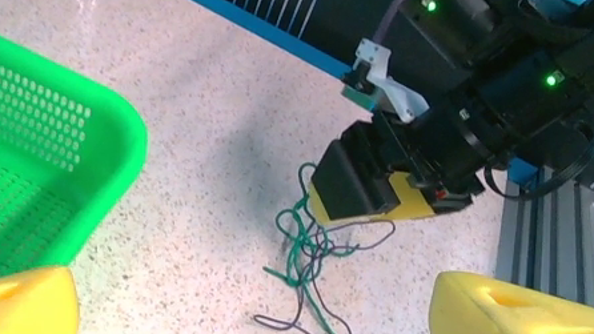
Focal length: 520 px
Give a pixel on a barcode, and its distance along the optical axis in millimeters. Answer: The camera can't see the barcode from here.
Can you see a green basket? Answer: yes
